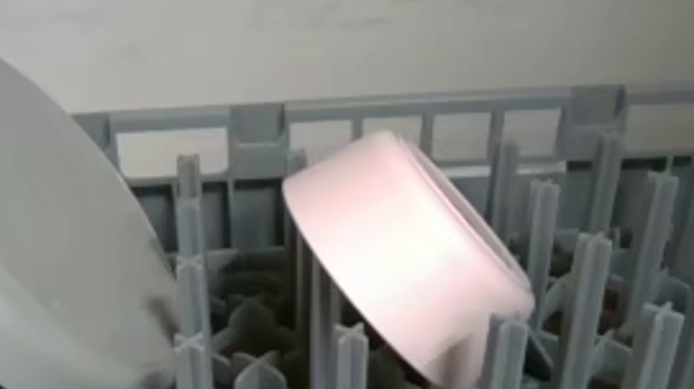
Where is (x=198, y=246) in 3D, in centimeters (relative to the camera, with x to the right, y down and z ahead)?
(-8.0, 2.8, 43.9)

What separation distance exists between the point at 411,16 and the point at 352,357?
1.225ft

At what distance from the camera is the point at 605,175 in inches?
19.12

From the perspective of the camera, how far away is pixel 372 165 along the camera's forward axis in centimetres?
33.7

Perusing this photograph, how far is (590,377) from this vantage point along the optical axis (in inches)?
15.50

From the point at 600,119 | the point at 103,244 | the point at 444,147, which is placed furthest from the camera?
the point at 444,147

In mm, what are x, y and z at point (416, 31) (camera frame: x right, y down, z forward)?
(46, -112, 606)

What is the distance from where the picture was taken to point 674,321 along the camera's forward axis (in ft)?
0.946

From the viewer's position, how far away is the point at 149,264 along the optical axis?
1.212 ft

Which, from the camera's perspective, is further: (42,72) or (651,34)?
(651,34)

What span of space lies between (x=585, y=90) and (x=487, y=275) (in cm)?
20.4

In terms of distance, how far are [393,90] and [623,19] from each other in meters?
0.165

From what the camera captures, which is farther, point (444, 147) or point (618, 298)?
point (444, 147)

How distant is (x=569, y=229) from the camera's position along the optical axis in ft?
1.669

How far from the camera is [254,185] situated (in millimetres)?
473

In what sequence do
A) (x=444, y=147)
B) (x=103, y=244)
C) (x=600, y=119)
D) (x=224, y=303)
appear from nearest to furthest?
1. (x=103, y=244)
2. (x=224, y=303)
3. (x=600, y=119)
4. (x=444, y=147)

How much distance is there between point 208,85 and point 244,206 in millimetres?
157

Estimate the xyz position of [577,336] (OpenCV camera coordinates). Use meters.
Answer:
(0.095, 0.060, 0.357)

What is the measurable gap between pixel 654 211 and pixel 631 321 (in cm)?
5.7

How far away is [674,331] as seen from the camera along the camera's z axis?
0.290m

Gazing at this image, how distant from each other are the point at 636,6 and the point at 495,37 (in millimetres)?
98

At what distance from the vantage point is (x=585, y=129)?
0.492 meters

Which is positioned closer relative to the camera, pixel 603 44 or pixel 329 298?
pixel 329 298
